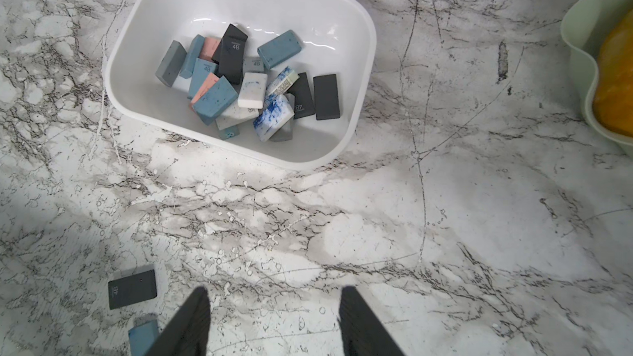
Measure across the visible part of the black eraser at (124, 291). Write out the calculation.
Physical span ≈ 4.7 cm
Endpoints: (108, 296), (155, 283)
Span in the image = √((155 − 108)² + (296 − 283)²) = 49 px
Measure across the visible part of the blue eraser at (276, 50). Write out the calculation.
Physical span ≈ 4.6 cm
Endpoints: (261, 59), (297, 39)
Span in the image = √((297 − 261)² + (59 − 39)²) = 41 px
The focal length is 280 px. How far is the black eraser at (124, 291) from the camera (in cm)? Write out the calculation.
Depth = focal length × physical span / span in the image = 280 × 4.7 / 49 = 26.9 cm
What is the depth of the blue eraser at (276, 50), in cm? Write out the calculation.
Depth = focal length × physical span / span in the image = 280 × 4.6 / 41 = 31.4 cm
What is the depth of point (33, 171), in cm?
33.4
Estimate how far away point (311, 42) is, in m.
0.318
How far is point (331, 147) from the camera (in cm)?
28.2
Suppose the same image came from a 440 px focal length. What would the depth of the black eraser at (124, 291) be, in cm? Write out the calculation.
Depth = focal length × physical span / span in the image = 440 × 4.7 / 49 = 42.2 cm
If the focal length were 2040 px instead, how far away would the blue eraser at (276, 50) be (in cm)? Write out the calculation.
Depth = focal length × physical span / span in the image = 2040 × 4.6 / 41 = 228.9 cm
